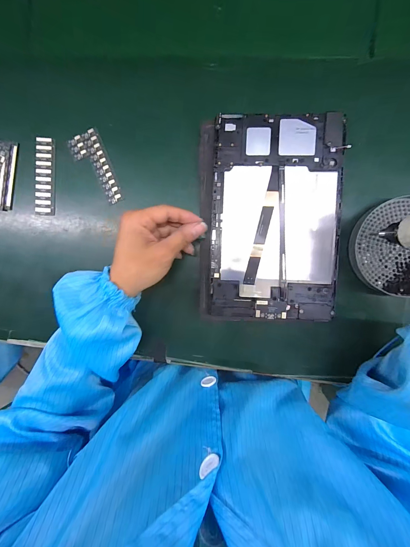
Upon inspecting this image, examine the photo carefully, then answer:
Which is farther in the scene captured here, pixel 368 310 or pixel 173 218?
pixel 368 310

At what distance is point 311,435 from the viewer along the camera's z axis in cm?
25.1

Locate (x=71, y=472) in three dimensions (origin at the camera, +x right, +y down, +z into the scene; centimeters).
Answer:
(-11.2, 16.6, 20.9)

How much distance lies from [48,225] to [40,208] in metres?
0.025

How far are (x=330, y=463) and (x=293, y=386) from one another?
0.326 ft

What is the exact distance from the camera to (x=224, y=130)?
0.299 m

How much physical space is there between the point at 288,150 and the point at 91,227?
0.881ft

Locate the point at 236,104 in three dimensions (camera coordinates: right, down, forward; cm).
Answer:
(3.9, -20.7, 30.7)

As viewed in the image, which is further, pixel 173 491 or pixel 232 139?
pixel 232 139

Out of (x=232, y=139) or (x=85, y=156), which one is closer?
(x=232, y=139)

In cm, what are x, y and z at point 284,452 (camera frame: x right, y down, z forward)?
(7.5, 16.7, 23.5)

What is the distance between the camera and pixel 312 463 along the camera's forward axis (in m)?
0.231

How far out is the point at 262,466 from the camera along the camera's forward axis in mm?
211

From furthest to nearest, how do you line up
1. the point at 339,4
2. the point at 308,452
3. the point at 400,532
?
the point at 339,4 > the point at 308,452 > the point at 400,532

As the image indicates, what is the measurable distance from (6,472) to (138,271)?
0.206 m

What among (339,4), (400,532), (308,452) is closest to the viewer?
(400,532)

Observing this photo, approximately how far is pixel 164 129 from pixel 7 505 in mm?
403

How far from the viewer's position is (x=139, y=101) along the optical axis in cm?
33.2

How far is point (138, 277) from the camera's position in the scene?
10.06 inches

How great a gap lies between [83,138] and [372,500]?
479mm

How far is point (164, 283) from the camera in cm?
32.4

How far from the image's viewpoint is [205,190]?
1.018ft

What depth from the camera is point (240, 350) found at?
33.4cm
